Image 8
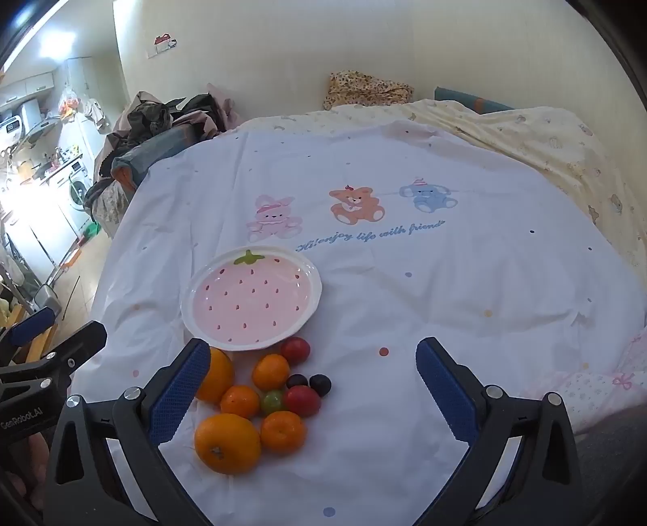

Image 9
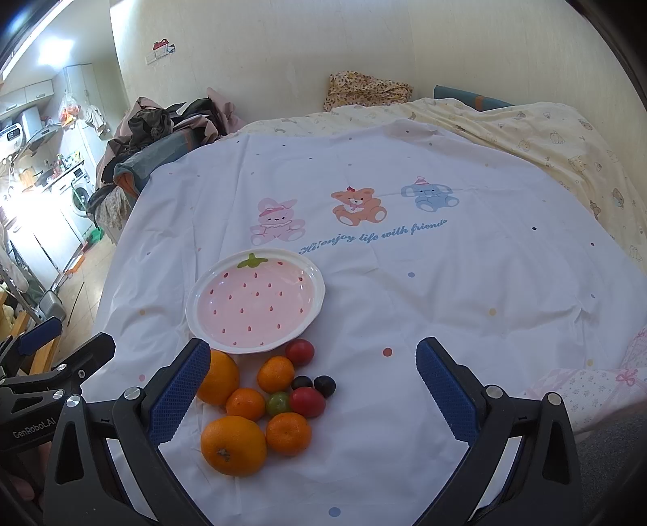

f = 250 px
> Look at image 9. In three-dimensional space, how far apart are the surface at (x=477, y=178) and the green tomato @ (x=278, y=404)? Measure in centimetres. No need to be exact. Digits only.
65
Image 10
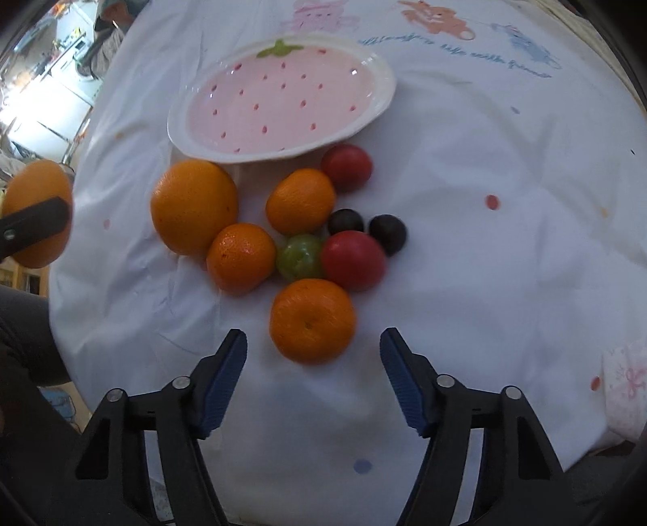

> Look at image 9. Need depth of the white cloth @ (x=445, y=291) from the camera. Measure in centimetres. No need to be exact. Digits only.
31
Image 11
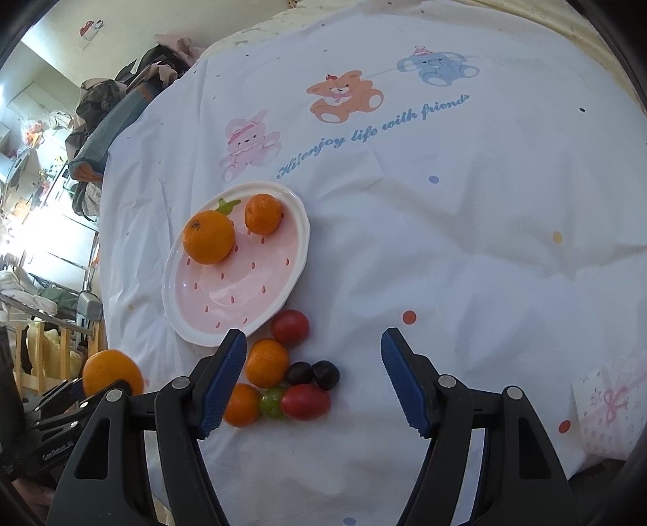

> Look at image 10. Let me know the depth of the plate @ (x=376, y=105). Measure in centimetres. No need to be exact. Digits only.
15
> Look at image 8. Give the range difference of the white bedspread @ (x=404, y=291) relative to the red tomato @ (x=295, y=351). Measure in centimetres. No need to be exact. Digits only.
5
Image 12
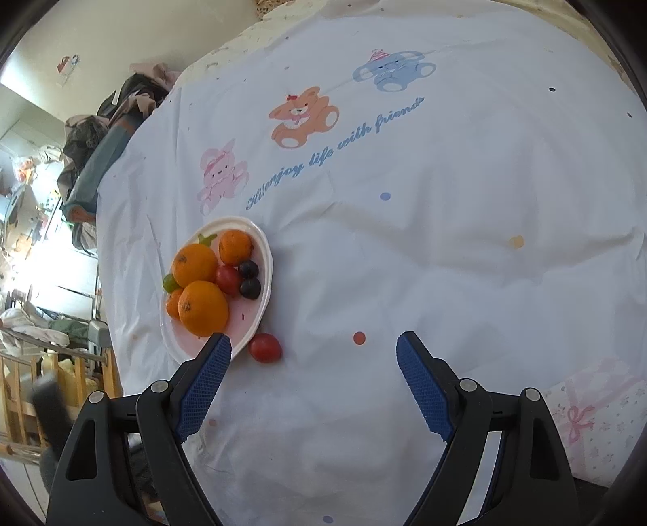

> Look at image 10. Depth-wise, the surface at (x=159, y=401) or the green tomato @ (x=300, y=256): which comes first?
surface at (x=159, y=401)
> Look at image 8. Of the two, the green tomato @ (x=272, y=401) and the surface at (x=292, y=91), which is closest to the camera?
green tomato @ (x=272, y=401)
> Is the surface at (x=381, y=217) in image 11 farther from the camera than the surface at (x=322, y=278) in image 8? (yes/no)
no
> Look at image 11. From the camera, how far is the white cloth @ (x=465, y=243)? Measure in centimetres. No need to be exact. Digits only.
18
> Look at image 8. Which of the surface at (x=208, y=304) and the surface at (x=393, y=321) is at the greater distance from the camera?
surface at (x=208, y=304)
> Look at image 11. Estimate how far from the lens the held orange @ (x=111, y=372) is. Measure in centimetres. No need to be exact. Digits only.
14
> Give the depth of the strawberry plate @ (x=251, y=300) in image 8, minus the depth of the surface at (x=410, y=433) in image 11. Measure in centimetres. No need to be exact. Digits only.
21
